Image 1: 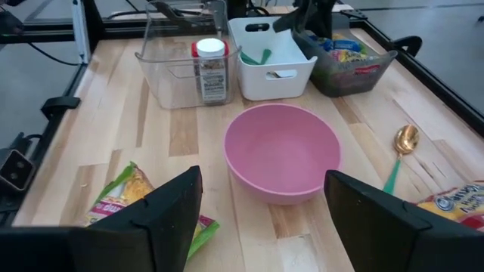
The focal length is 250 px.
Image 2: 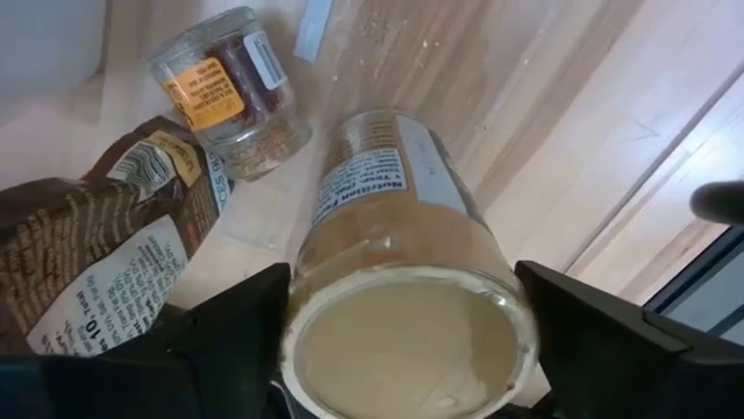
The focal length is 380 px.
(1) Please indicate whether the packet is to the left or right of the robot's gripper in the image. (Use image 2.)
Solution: left
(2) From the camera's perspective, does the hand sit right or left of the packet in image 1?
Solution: left
